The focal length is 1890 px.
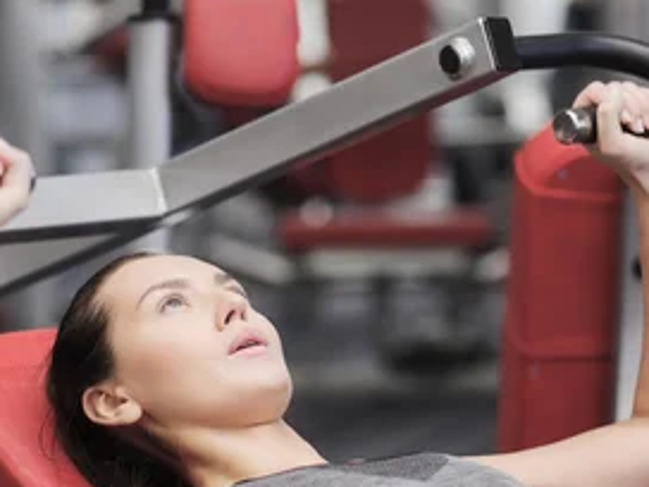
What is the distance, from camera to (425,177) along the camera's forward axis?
5.24m

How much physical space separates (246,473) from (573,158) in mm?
569

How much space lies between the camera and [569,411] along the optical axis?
2108mm

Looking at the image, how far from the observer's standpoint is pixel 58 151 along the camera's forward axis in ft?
24.9

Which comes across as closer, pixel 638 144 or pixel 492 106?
pixel 638 144

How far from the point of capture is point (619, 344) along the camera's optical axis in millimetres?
2054

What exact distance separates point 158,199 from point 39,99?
3309 mm

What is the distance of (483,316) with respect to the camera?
6.44 m

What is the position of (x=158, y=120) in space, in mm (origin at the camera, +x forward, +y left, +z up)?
(2378, 208, 154)

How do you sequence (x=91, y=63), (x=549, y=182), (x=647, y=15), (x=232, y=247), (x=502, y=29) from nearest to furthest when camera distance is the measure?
(x=502, y=29) → (x=549, y=182) → (x=647, y=15) → (x=232, y=247) → (x=91, y=63)

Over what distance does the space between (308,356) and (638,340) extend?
3.77 m

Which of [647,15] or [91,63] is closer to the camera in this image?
[647,15]

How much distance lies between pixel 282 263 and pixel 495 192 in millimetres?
726

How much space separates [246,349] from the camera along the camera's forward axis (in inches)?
65.2

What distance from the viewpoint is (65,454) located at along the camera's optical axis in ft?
5.84

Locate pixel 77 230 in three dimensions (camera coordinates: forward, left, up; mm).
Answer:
(1957, 255, 14)

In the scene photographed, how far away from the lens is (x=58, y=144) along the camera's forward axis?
293 inches

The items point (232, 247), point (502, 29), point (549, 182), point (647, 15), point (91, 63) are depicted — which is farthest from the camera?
point (91, 63)

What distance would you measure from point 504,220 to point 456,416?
1.89 feet

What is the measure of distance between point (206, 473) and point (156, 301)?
0.16 metres

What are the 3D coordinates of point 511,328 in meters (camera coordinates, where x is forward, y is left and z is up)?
(2.13, -0.21, -0.10)

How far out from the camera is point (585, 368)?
6.91ft

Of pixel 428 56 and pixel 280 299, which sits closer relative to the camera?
pixel 428 56
